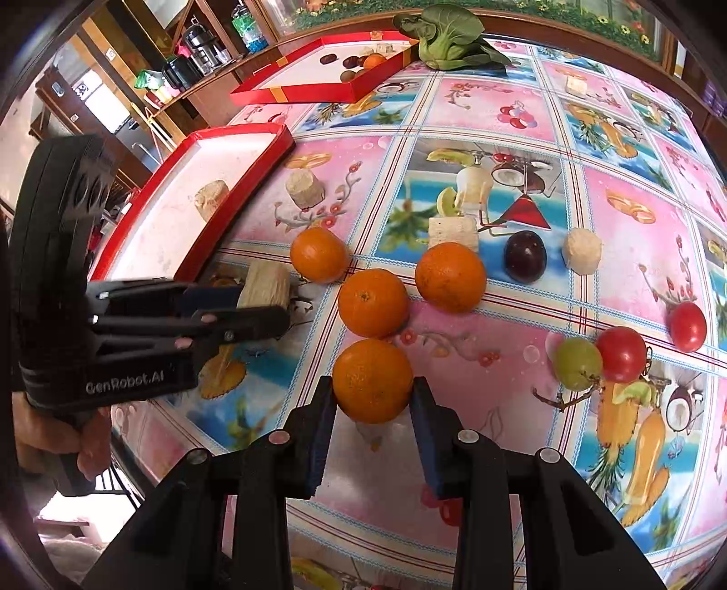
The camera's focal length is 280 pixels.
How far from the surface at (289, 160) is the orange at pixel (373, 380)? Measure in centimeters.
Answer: 23.8
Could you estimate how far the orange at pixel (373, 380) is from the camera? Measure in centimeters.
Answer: 10.5
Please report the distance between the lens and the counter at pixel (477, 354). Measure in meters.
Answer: 0.137
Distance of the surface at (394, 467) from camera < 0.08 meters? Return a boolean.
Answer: False
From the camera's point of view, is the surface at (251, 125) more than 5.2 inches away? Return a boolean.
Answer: True
